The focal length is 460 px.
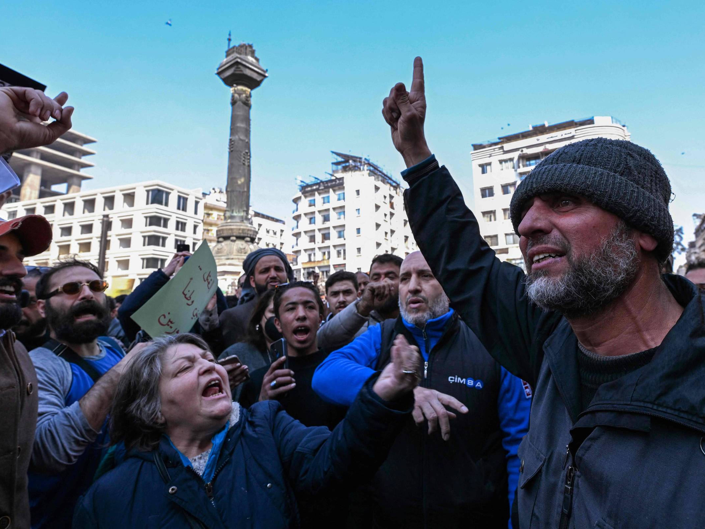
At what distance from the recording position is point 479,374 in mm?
2477

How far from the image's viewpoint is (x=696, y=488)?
1020mm

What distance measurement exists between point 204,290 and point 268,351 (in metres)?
0.74

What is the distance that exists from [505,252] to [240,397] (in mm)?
49046

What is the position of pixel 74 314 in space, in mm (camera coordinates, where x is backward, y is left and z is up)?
(-3277, 1983, -357)

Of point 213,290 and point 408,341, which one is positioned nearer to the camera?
point 408,341

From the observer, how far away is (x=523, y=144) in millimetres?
51646

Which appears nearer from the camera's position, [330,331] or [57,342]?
[57,342]

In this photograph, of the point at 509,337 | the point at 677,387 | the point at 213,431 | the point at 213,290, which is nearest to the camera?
the point at 677,387

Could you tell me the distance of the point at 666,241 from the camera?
149 cm

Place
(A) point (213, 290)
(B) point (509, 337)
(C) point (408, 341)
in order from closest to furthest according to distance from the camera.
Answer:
(B) point (509, 337) < (C) point (408, 341) < (A) point (213, 290)

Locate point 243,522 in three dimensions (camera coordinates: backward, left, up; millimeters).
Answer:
(-1923, 460, -1085)

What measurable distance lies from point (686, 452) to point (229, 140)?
20.3m

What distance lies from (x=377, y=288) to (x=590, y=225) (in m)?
2.57

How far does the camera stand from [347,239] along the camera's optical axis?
66140 mm

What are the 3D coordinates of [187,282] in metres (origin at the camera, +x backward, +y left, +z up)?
(-3.52, 1.27, -0.14)

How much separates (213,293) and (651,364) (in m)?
3.43

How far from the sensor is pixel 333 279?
5535mm

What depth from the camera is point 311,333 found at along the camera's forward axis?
11.1ft

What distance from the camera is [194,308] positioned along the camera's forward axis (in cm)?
359

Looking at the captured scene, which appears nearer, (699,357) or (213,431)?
(699,357)

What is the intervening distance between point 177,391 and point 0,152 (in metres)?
1.28

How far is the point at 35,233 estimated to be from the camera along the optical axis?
2.33 meters
